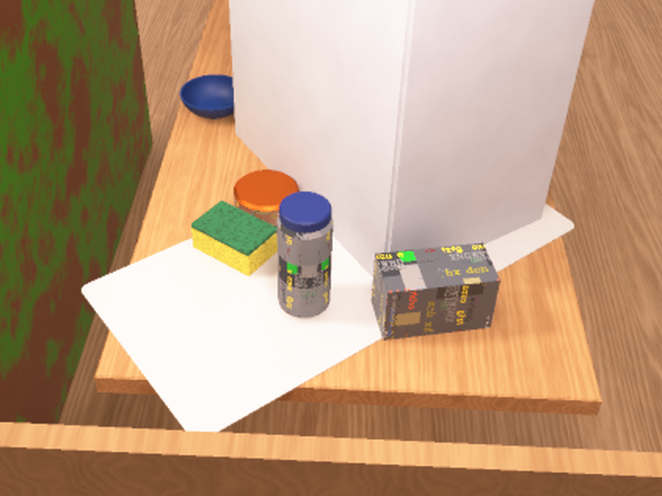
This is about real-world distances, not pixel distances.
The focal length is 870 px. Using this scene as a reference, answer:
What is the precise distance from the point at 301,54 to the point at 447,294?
326mm

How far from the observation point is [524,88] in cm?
96.6

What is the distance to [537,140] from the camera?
104.0 cm

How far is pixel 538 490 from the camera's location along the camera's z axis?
619 millimetres

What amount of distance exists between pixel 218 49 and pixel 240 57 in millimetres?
313

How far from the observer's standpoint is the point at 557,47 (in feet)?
3.134

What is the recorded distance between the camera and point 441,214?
1.019 meters

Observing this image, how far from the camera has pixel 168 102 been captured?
2516 millimetres

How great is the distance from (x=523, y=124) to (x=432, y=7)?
0.805 feet

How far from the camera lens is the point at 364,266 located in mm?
1068

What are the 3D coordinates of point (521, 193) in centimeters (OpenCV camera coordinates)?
(23.9, -6.8, 109.0)

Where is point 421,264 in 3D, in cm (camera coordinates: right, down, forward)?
(10.0, 1.8, 96.8)

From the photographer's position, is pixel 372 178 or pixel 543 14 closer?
pixel 543 14

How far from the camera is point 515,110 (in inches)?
38.59

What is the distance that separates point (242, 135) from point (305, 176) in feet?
0.580
